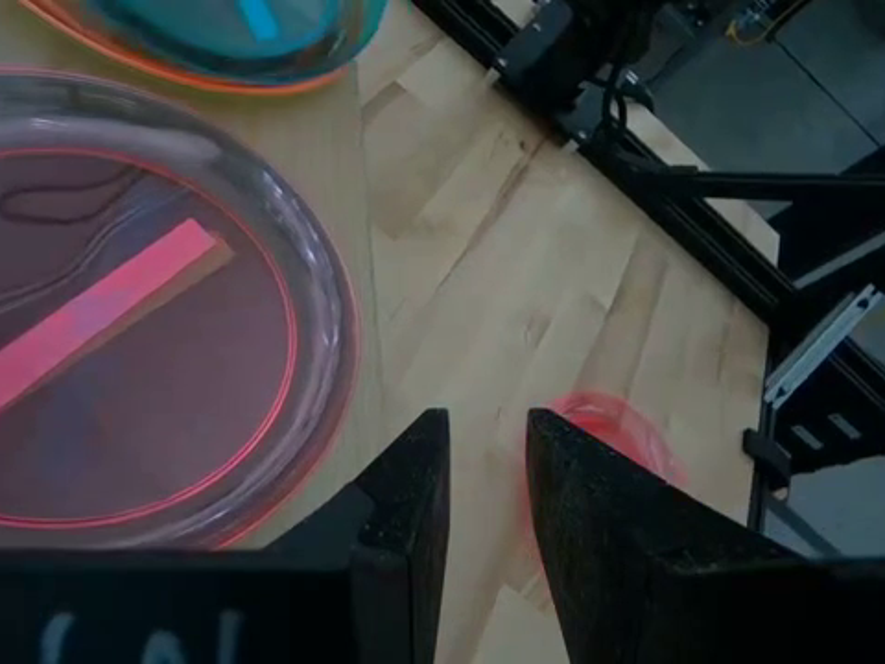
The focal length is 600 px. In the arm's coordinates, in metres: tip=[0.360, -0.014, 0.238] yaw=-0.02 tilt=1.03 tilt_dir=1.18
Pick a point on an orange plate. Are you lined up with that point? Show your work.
Orange plate: at (115, 48)
Going straight down, the gripper lands at: (322, 547)
Gap right in the image ≈ -0.099 m
Gap up in the image ≈ 0.152 m
Image right, in the arm's axes = (cos(yaw), sin(yaw)) = (cos(-0.02), sin(-0.02)) = (1.000, -0.020)
Image up, in the arm's axes = (-sin(yaw), cos(yaw)) = (0.020, 1.000)
Move = gap right × image right + gap up × image up = -0.099 × (1.000, -0.020) + 0.152 × (0.020, 1.000) = (-0.096, 0.154) m
New position = tip + move = (0.360, -0.014) + (-0.096, 0.154) = (0.264, 0.140) m
Distance to move = √((-0.096)² + 0.154²) = 0.181 m
Lined up (within 0.02 m)? 0.181 ≥ 0.02, so no
